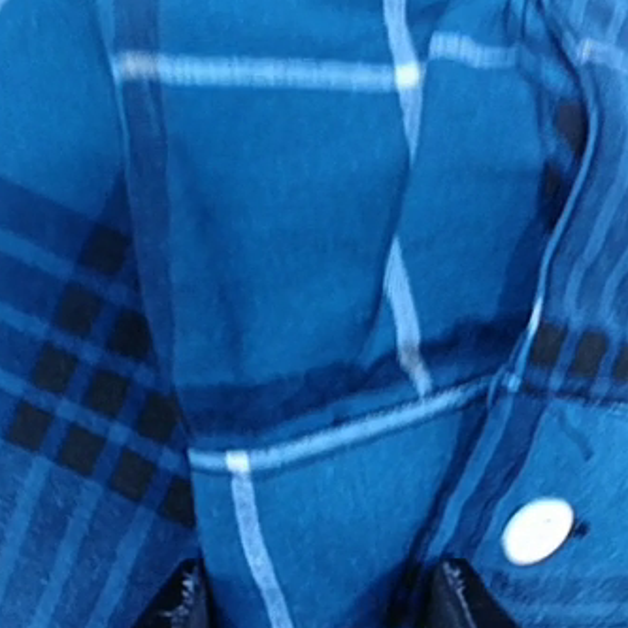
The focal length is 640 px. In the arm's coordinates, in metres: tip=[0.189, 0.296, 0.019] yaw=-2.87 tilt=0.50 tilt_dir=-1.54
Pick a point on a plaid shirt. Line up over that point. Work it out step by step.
Plaid shirt: at (393, 85)
Where the gripper would land: (323, 595)
Gap right in the image ~ 0.011 m
Gap up in the image ~ 0.078 m
Image right, in the arm's axes = (cos(yaw), sin(yaw)) = (cos(-2.87), sin(-2.87)) = (-0.963, -0.268)
Image up, in the arm's axes = (-sin(yaw), cos(yaw)) = (0.268, -0.963)
Move = gap right * image right + gap up * image up = 0.011 * (-0.963, -0.268) + 0.078 * (0.268, -0.963) = (0.010, -0.078) m
Target = tip + move = (0.189, 0.296) + (0.010, -0.078) = (0.199, 0.218) m
Distance to move = sqrt(0.010**2 + (-0.078)**2) = 0.079 m
Lined up before moving (within 0.02 m)? 0.079 >= 0.02, so no
